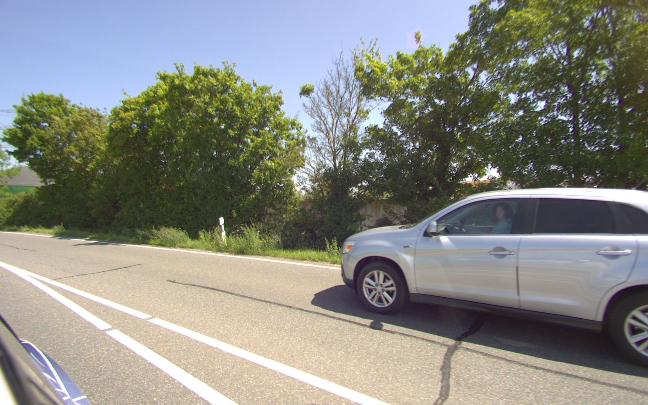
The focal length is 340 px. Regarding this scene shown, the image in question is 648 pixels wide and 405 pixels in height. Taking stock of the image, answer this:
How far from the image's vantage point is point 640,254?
9.58 ft

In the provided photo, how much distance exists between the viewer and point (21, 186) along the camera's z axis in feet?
153

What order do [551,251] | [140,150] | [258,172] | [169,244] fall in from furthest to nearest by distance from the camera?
[140,150] > [258,172] > [169,244] > [551,251]

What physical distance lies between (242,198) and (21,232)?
15559 mm

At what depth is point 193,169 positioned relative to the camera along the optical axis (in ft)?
49.6

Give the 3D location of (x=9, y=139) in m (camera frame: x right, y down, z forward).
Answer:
(-18.57, -3.62, 20.20)

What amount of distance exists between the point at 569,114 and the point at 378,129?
16.4 feet

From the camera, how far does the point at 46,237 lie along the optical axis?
16779 mm

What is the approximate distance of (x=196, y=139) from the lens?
1383 cm

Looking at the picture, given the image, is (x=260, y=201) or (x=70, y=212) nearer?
(x=260, y=201)

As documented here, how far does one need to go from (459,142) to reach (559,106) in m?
2.26

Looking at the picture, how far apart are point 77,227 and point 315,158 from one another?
656 inches

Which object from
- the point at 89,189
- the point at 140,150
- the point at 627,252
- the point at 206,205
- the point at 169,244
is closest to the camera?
the point at 627,252

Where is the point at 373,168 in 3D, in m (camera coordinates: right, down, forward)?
(1.63, -0.95, 10.09)

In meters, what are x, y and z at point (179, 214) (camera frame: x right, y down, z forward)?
(-6.52, 0.60, 15.71)

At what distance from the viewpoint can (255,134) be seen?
13593 millimetres

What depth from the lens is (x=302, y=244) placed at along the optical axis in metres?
10.3

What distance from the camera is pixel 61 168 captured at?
21.8 metres

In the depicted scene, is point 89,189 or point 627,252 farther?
point 89,189

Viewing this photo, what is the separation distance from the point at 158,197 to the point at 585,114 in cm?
1658

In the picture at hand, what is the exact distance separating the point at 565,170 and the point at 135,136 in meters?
16.1

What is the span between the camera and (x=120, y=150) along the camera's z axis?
15.4m
